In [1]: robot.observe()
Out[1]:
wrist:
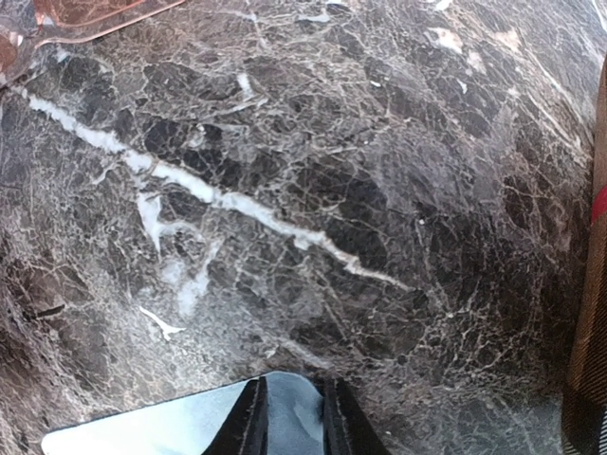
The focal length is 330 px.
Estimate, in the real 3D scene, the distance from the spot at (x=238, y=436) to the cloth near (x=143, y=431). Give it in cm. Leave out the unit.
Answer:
6.0
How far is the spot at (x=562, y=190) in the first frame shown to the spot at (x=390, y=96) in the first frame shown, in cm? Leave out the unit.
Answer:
8.2
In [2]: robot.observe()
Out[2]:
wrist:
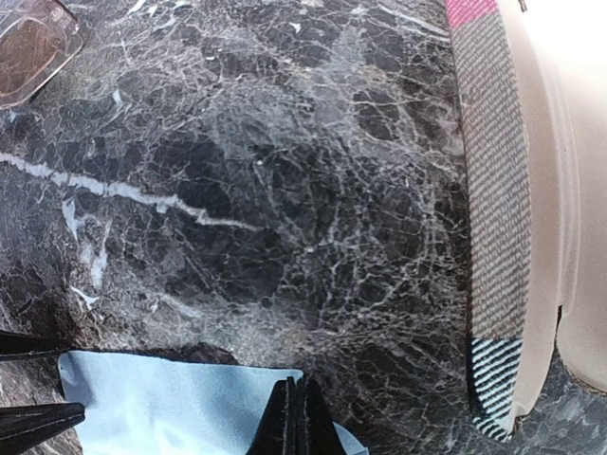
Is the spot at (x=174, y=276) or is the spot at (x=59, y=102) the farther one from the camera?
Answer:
spot at (x=59, y=102)
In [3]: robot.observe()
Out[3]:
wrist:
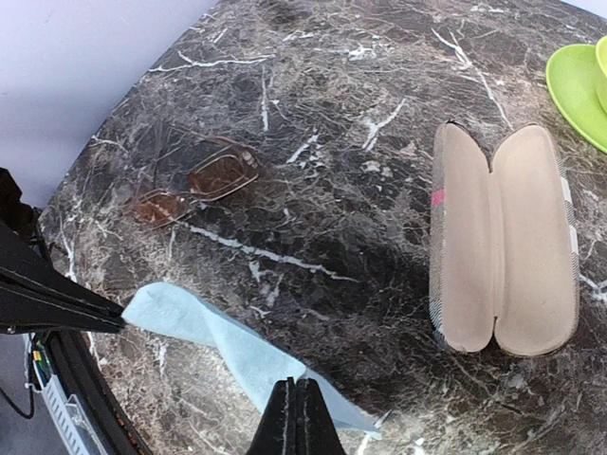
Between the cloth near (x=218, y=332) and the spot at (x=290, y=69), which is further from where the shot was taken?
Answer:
spot at (x=290, y=69)
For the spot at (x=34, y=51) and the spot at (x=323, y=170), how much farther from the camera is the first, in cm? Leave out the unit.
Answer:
9.5
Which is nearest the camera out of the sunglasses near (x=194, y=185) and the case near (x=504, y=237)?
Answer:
case
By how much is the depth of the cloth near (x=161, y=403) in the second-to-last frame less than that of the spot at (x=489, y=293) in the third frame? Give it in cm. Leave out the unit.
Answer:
7.9
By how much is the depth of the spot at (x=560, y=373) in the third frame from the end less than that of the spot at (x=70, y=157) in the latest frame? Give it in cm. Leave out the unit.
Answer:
42.0
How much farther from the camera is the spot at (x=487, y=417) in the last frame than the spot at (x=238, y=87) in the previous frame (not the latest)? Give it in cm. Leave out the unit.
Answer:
5.3
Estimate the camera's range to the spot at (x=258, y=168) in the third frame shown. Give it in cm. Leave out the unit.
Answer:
31.1
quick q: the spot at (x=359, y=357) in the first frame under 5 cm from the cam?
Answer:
no
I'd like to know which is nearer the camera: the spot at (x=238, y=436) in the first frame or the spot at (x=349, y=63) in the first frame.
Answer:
spot at (x=238, y=436) in the first frame
